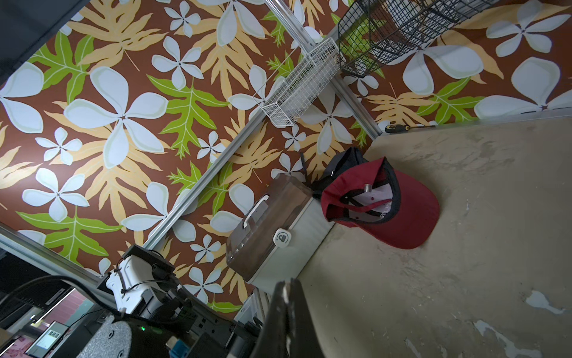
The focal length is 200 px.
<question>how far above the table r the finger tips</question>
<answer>Approx. 34.6 centimetres.</answer>
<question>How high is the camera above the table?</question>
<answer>Approx. 40.6 centimetres.</answer>
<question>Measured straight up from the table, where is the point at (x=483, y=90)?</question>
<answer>Approx. 5.6 centimetres.</answer>
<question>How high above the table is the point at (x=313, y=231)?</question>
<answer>Approx. 5.4 centimetres.</answer>
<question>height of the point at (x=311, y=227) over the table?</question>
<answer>Approx. 7.1 centimetres.</answer>
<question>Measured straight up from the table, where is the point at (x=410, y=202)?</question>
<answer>Approx. 3.9 centimetres.</answer>
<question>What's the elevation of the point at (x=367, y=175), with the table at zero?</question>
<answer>Approx. 10.2 centimetres.</answer>
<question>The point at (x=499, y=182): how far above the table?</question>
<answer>Approx. 0.0 centimetres.</answer>
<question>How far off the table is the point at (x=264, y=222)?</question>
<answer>Approx. 19.8 centimetres.</answer>
